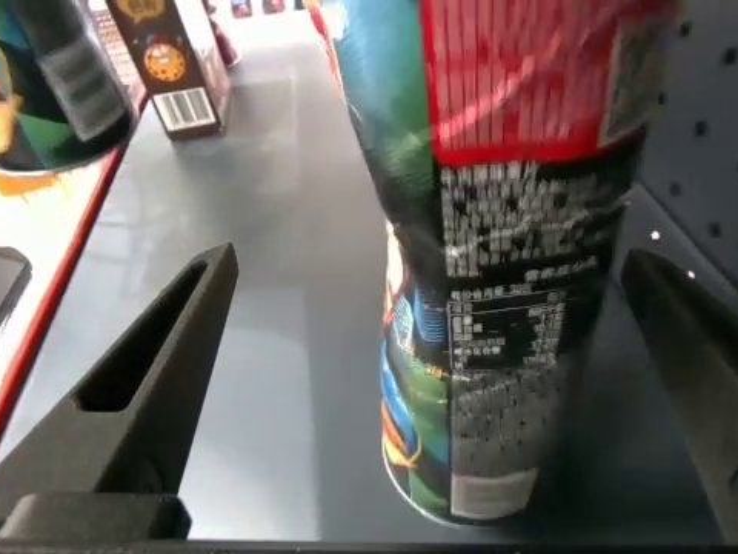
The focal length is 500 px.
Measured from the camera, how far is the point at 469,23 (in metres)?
0.067

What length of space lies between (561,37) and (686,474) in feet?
0.665

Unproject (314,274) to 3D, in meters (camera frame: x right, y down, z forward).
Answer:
(-0.032, -0.001, 0.304)

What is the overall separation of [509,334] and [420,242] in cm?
3.0

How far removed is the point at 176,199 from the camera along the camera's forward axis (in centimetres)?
38.0

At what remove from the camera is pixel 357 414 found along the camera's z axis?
0.236m

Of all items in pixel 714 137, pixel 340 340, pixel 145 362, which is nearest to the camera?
pixel 145 362

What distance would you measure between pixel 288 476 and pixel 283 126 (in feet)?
1.029

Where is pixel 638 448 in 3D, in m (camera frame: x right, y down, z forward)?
(0.116, 0.074, 0.209)

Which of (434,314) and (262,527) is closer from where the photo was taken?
(434,314)

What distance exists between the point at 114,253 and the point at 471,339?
0.987ft

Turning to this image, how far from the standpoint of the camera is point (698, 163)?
0.195 meters

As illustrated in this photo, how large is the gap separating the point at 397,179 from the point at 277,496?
0.172 meters

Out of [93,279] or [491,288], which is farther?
[93,279]

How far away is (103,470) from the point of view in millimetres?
69

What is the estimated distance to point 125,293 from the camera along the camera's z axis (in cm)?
30.9

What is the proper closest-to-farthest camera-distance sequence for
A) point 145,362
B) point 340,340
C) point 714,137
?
point 145,362 → point 714,137 → point 340,340

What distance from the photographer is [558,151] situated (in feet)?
0.255

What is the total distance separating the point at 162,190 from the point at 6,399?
19.0 cm

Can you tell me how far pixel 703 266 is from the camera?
20.1 cm

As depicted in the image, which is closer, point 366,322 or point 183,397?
point 183,397

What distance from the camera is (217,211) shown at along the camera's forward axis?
0.362 metres

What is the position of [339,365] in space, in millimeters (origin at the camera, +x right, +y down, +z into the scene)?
(-15, 45, 256)
